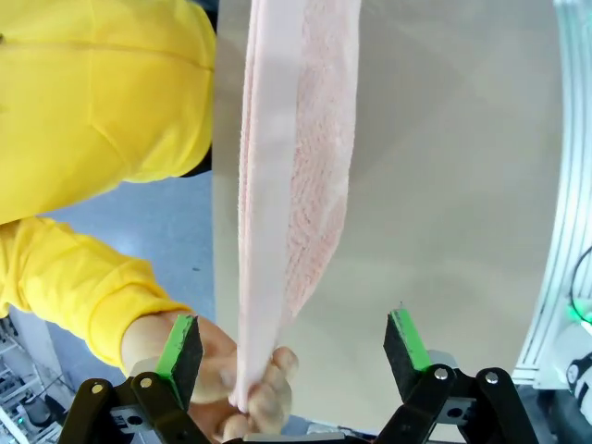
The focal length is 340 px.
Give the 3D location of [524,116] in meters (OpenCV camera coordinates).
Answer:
(0.346, -0.169, 0.405)

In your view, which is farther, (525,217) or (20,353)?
(20,353)

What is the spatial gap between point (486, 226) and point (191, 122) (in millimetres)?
518

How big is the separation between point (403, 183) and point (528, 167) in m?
0.205

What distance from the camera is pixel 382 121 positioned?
0.483m

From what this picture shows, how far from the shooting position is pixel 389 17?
0.438 metres

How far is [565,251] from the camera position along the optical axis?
1.744ft

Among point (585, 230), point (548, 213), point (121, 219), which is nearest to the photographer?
point (548, 213)

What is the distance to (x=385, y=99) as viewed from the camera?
1.554ft

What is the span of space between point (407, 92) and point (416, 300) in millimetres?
331

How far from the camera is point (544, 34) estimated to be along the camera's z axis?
1.170 feet

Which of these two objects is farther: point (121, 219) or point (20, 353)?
point (20, 353)

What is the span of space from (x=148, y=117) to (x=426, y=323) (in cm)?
55.7

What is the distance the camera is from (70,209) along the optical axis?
6.764ft

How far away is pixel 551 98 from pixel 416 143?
242mm

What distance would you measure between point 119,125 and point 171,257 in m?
1.502

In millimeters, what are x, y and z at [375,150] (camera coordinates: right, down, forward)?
(122, -118, 496)

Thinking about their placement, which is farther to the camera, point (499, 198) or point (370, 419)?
point (370, 419)

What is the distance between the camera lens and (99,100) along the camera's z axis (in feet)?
1.194

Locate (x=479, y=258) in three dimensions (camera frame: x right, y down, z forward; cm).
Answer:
(29.1, 4.9, 47.5)

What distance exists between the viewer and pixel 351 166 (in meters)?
0.513

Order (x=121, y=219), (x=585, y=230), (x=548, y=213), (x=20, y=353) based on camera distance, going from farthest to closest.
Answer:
(x=20, y=353), (x=121, y=219), (x=585, y=230), (x=548, y=213)

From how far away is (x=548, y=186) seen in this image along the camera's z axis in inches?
16.24
